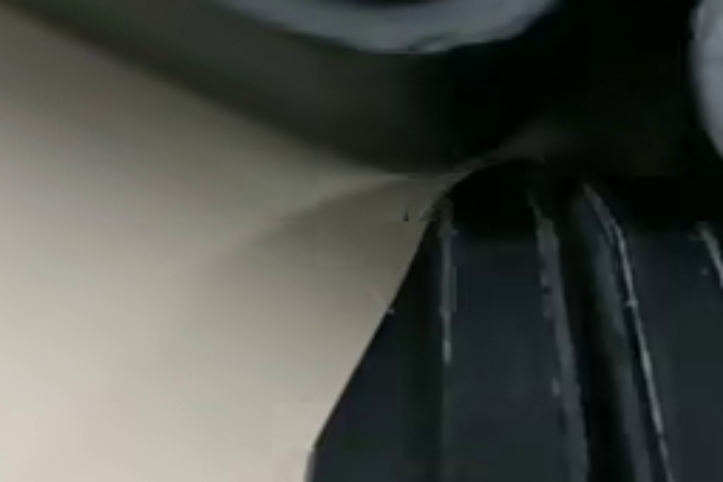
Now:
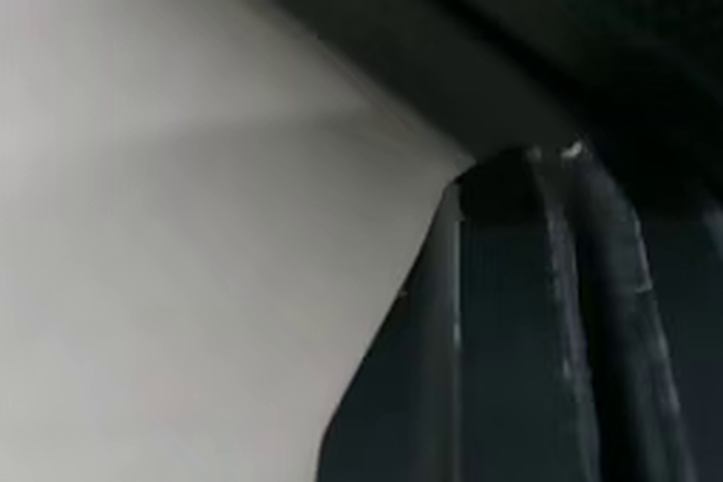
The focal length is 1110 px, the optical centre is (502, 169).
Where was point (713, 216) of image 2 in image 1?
on the gripper
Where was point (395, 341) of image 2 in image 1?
on the gripper
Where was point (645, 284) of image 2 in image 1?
on the gripper
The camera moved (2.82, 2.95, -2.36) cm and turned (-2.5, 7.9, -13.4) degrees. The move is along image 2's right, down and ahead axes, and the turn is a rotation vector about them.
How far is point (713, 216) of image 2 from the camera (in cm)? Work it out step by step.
In image 1: it moves with the camera, so can't triangulate
Depth by eye: about 7.6 cm
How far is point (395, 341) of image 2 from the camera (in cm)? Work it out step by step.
In image 1: it moves with the camera, so can't triangulate
Depth by eye: about 6.7 cm
